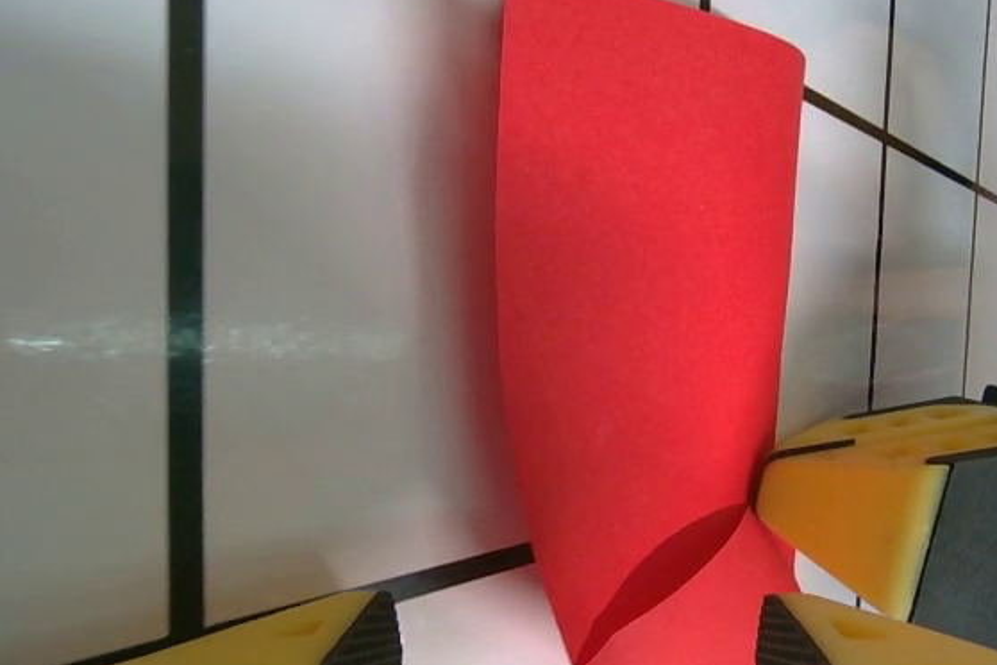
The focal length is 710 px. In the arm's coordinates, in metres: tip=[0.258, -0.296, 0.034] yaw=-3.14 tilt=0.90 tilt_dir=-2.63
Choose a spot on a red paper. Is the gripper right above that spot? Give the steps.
Red paper: pixel (649, 147)
Spot straight below the gripper: (460, 577)
Error right in the image ≈ 0.036 m
Error up in the image ≈ 0.071 m
Image right, in the arm's axes = (cos(yaw), sin(yaw)) = (cos(-3.14), sin(-3.14)) = (-1.000, -0.002)
Image up, in the arm's axes = (-sin(yaw), cos(yaw)) = (0.002, -1.000)
Move = error right * image right + error up * image up = 0.036 * (-1.000, -0.002) + 0.071 * (0.002, -1.000) = (-0.036, -0.071) m
New position = tip + move = (0.258, -0.296) + (-0.036, -0.071) = (0.222, -0.367) m
Distance to move = sqrt((-0.036)^2 + (-0.071)^2) = 0.080 m
Lined up (within 0.02 m)? 0.080 >= 0.02, so no
